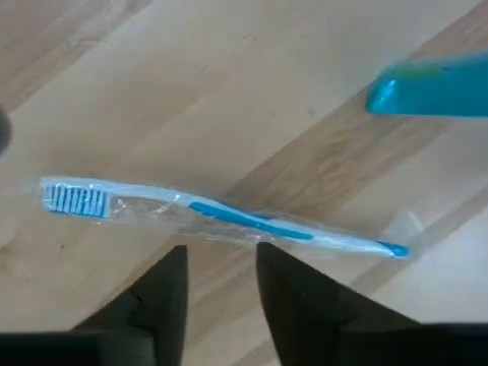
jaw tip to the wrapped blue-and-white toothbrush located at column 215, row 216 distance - 4.8 cm
